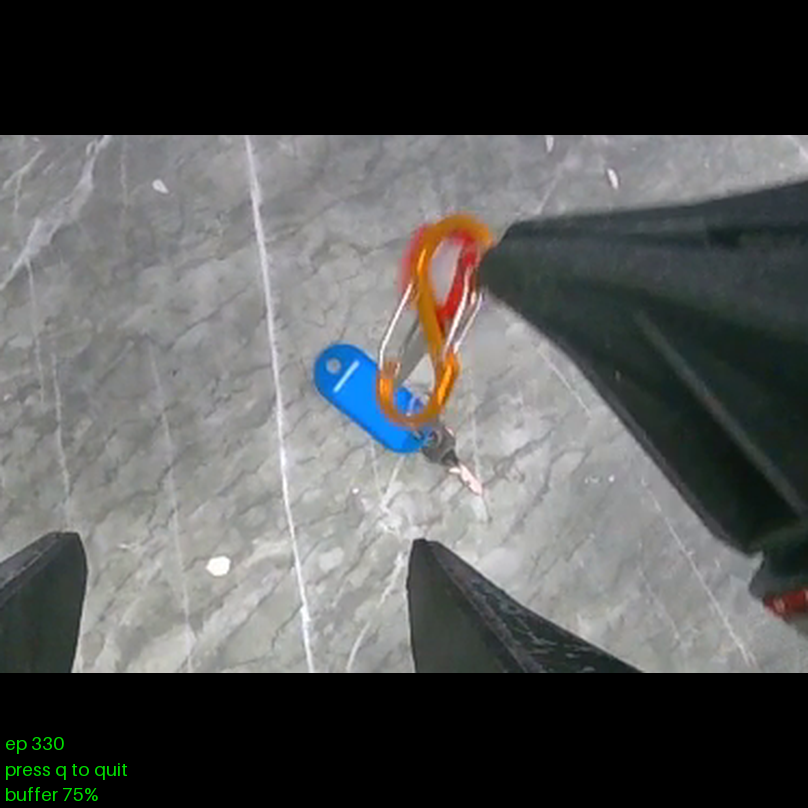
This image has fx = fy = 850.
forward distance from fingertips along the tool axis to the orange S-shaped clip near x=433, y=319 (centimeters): 7.2
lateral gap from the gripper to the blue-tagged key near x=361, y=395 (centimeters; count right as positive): +2.6
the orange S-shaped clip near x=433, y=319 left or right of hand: right
